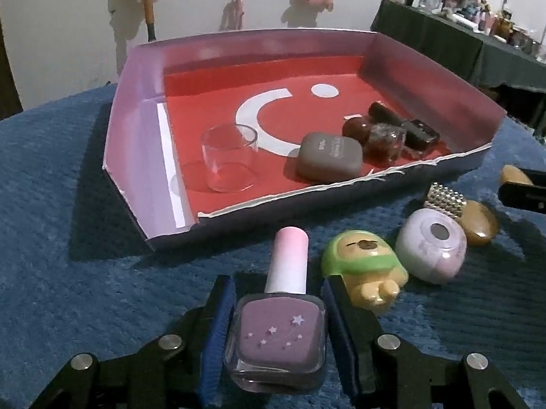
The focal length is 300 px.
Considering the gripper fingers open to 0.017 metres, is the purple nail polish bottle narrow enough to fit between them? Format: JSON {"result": false}
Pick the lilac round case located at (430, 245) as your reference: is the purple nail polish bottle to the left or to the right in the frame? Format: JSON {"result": "left"}
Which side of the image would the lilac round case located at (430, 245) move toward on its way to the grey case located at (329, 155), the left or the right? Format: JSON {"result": "left"}
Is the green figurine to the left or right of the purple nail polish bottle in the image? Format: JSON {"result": "right"}
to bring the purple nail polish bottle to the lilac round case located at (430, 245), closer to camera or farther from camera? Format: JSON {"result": "farther"}
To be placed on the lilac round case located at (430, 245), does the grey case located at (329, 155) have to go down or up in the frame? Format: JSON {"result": "down"}
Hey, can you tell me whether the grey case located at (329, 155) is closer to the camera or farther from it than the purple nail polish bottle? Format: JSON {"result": "farther"}
